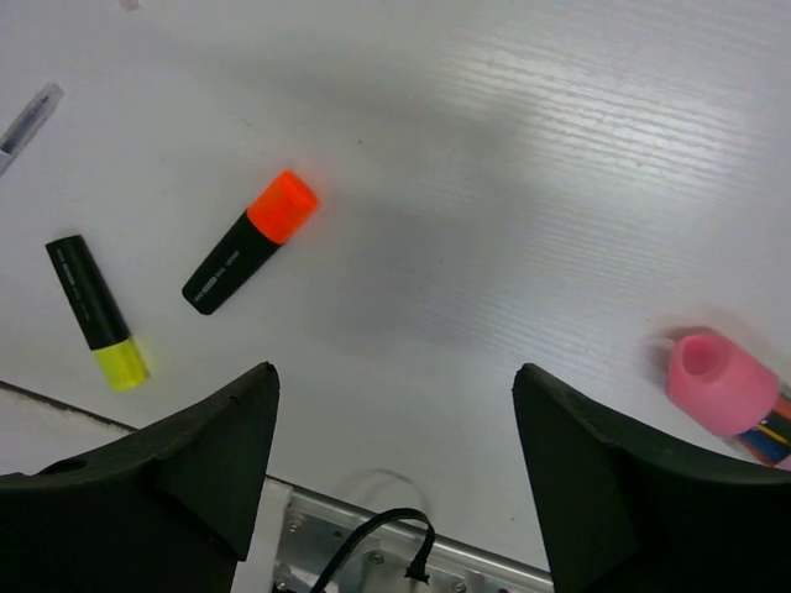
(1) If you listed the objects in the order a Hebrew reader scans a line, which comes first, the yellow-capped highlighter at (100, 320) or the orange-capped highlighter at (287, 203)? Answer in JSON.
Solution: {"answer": "the orange-capped highlighter"}
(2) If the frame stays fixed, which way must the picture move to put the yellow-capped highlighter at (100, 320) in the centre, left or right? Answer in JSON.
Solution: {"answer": "right"}
